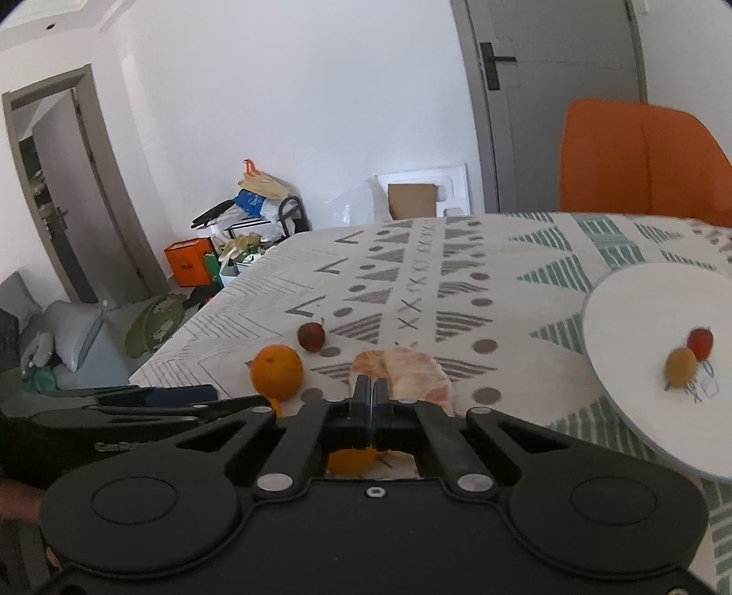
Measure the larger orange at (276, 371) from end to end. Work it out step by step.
Actual span ~ 4.2 cm
Opposite edges: (276, 344), (276, 400)
Apparent span = 400 - 344 = 56 px
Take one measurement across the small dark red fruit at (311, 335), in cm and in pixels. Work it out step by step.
Actual span ~ 2.5 cm
Opposite edges: (311, 322), (311, 352)
Apparent span = 352 - 322 = 30 px
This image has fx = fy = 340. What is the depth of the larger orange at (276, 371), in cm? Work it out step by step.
Distance = focal length * actual span / apparent span = 340 * 4.2 / 56 = 25.5 cm
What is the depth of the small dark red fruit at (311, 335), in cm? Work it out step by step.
Distance = focal length * actual span / apparent span = 340 * 2.5 / 30 = 28.3 cm
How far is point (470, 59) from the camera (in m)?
1.20
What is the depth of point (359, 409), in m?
0.10
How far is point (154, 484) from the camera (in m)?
0.05
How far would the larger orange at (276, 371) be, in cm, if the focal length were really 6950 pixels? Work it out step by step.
Distance = focal length * actual span / apparent span = 6950 * 4.2 / 56 = 521.2 cm
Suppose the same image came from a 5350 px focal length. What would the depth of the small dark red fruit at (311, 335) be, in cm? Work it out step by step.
Distance = focal length * actual span / apparent span = 5350 * 2.5 / 30 = 445.8 cm
